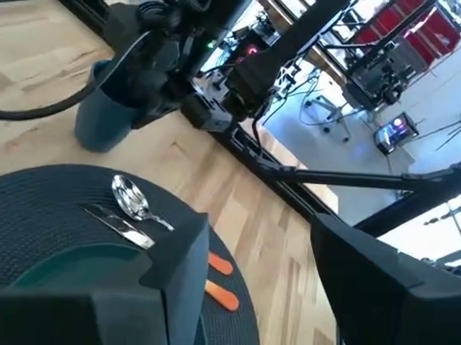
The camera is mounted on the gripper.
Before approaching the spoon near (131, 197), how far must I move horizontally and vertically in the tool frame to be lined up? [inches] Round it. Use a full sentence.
The gripper should go 5 in to the left and 4 in down.

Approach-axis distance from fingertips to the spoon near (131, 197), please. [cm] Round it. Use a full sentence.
In the pointing direction, the distance still to close between the jaws and the spoon near (131, 197) is 24 cm.

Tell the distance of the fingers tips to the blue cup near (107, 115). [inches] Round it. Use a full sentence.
The blue cup near (107, 115) is located 12 in from the end effector's fingertips.

